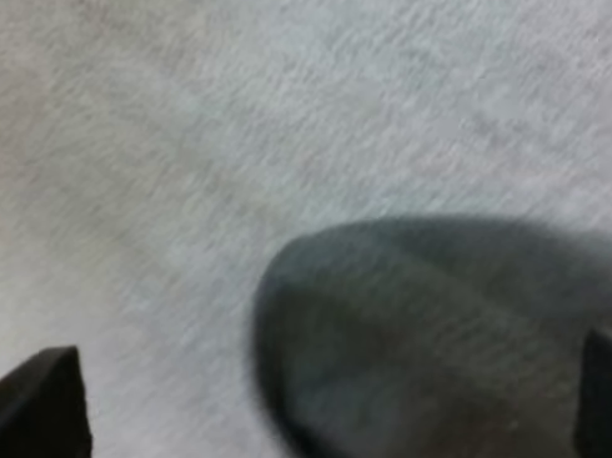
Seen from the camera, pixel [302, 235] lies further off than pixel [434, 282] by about 41 mm.
